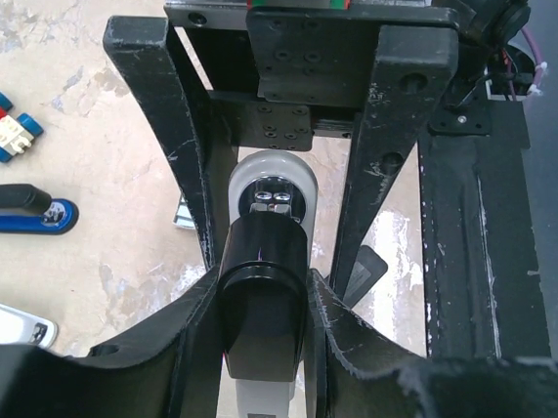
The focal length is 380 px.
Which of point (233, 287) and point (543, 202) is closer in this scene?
point (233, 287)

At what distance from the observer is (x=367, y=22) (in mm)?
107

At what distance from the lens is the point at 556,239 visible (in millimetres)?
382

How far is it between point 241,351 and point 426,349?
289 mm

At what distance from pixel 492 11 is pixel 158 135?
1.148 ft

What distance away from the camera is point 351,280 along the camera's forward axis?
37.8 cm

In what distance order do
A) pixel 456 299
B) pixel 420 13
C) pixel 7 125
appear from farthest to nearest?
pixel 7 125
pixel 456 299
pixel 420 13

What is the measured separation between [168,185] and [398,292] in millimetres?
275

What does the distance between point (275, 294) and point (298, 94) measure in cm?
7.9

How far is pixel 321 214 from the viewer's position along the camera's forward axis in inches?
16.28

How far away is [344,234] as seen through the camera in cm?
15.4

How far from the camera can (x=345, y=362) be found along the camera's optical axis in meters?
0.064

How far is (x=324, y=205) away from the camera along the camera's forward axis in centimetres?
41.7

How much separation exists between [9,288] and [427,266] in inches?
17.11

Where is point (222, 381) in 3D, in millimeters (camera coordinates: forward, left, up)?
(353, 53, -161)

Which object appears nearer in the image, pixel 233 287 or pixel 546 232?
pixel 233 287

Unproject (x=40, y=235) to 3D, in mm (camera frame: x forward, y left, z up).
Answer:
(419, 262, -30)

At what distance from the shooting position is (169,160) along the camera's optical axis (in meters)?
0.150

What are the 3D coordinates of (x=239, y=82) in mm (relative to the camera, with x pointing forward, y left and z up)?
(161, 16, 53)

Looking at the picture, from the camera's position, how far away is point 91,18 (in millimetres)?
546

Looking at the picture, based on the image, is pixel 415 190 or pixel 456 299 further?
pixel 415 190

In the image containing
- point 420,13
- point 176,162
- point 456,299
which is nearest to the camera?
point 420,13

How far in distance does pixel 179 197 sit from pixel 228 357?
321mm
